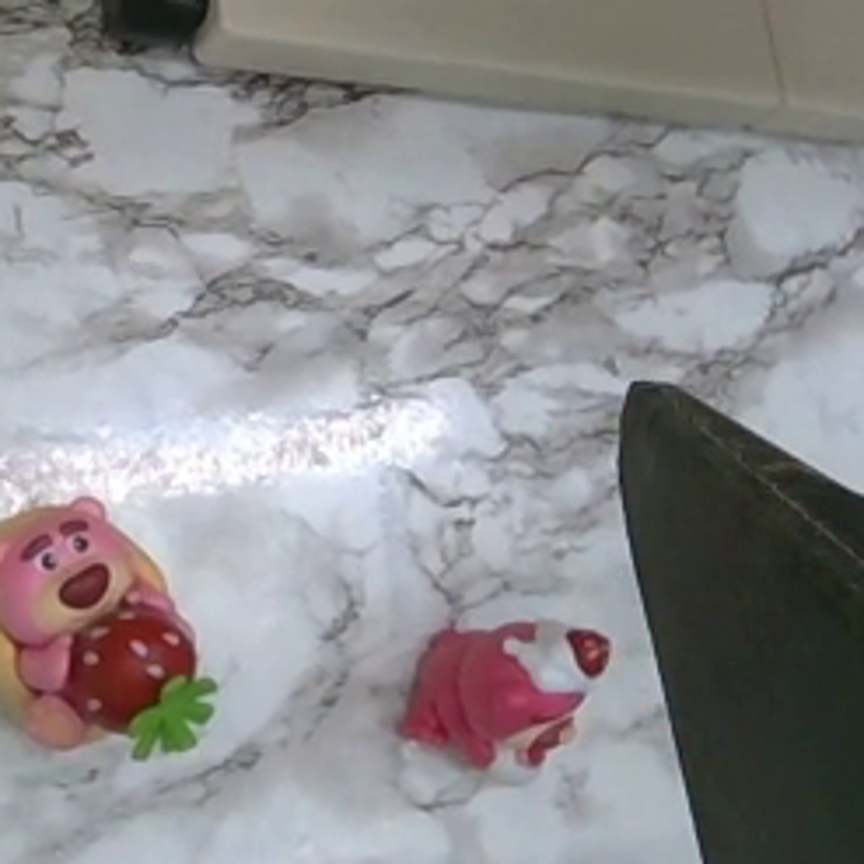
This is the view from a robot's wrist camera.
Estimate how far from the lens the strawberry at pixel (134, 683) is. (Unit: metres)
About 0.325 m.

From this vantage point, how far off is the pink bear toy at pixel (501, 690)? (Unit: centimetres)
About 37.0 cm.

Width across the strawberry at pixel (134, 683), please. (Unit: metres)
About 0.038 m.

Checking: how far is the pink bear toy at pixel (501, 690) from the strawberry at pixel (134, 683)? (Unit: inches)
About 4.2 in.

